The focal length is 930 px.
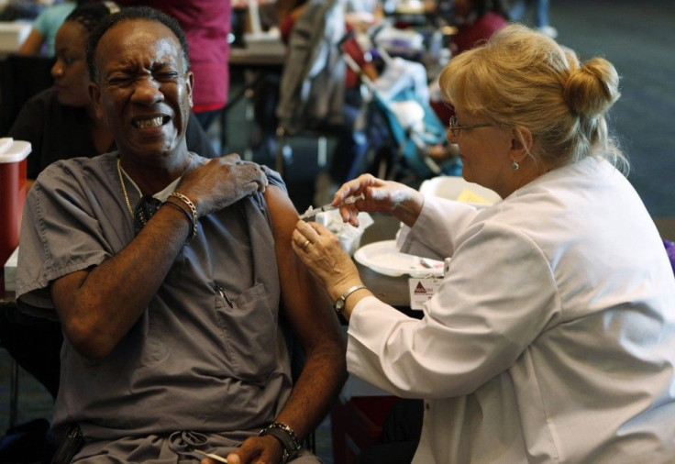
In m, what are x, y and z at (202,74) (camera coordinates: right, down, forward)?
(-0.54, -0.63, 3.74)

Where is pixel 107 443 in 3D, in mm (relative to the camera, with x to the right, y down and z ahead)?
(-447, 411, 1810)

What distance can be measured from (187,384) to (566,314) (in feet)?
2.45

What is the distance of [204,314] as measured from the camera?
188 cm

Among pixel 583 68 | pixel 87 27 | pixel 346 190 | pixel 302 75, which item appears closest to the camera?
pixel 583 68

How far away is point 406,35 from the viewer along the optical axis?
5.84 meters

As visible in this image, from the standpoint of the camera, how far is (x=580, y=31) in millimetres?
11945

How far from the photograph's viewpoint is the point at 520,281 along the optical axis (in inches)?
61.4

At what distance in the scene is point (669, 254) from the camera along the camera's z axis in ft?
7.36

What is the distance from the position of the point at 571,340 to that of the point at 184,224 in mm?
763

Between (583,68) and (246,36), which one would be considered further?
(246,36)

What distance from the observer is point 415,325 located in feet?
5.53

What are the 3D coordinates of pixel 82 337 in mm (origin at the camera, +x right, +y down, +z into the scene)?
(-477, 198, 1736)

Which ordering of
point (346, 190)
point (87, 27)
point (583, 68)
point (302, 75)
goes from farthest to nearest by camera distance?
1. point (302, 75)
2. point (87, 27)
3. point (346, 190)
4. point (583, 68)

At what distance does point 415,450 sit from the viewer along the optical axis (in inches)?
77.0

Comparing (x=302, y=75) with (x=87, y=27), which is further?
(x=302, y=75)

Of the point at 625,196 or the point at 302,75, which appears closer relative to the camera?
the point at 625,196

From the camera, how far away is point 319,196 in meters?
5.18

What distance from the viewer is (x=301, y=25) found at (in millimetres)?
4805

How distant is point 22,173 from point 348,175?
117 inches

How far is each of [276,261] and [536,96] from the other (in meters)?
0.67

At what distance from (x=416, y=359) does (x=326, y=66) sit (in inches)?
135

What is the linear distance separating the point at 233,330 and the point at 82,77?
1.25 metres
